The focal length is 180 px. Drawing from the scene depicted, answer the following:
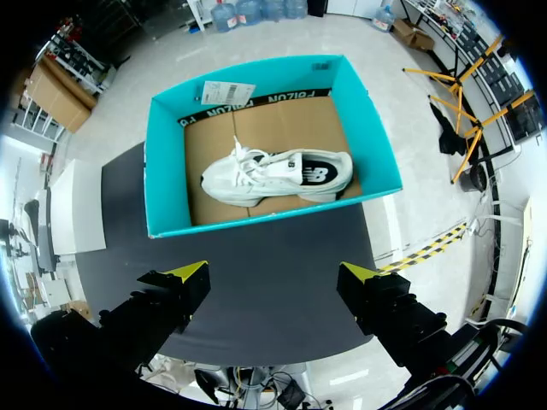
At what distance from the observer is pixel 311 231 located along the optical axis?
37.4 cm

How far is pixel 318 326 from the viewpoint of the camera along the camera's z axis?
348 millimetres

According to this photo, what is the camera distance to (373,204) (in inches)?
14.83

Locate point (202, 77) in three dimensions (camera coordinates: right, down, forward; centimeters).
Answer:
(-13.6, -23.5, 26.5)

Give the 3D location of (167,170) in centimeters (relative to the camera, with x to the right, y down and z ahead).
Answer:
(-21.5, -6.2, 32.0)

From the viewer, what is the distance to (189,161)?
15.82 inches

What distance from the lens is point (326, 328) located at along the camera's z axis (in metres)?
0.346

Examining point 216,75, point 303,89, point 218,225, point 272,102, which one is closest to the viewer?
point 218,225

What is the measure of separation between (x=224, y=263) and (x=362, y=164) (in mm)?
367

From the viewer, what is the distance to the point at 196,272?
88mm

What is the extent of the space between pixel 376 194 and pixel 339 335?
36.7 centimetres

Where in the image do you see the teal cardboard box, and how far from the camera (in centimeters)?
[161,170], 29.8 centimeters

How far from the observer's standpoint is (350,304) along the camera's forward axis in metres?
0.086

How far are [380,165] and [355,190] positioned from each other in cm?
10.4

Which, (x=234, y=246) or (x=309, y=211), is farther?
(x=234, y=246)

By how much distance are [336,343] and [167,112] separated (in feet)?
2.293

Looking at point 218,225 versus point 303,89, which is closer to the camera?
point 218,225

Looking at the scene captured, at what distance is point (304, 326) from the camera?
350 mm
